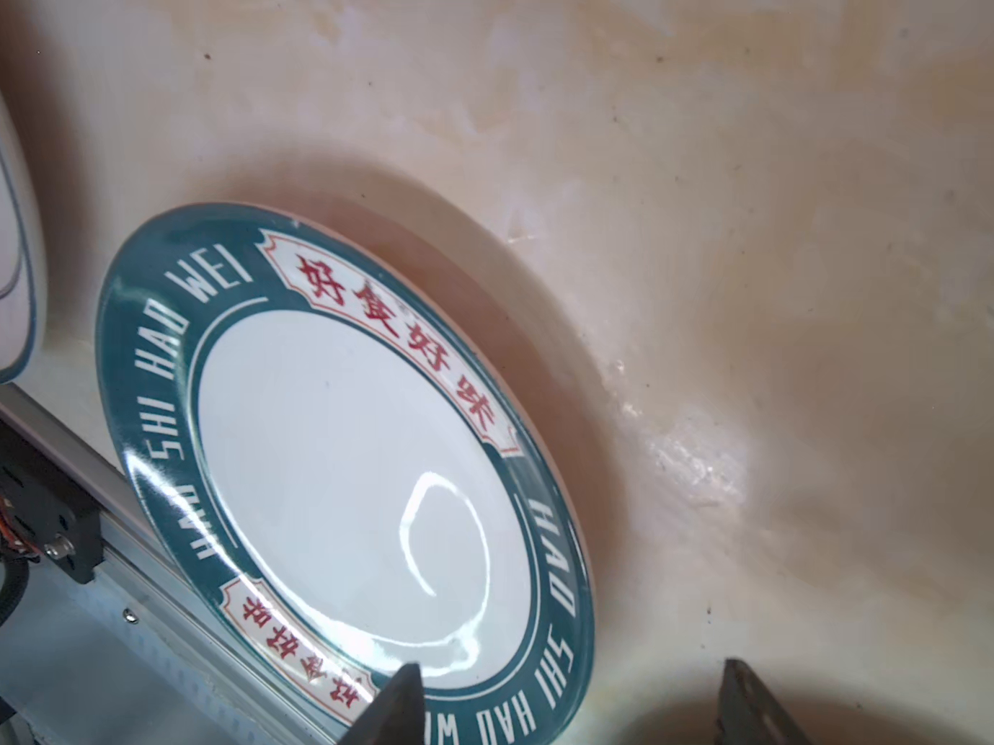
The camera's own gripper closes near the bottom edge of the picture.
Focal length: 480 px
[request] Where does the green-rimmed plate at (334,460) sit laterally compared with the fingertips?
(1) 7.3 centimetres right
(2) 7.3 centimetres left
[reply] (2) 7.3 centimetres left
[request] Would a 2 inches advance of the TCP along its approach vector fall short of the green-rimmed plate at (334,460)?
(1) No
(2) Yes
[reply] (2) Yes
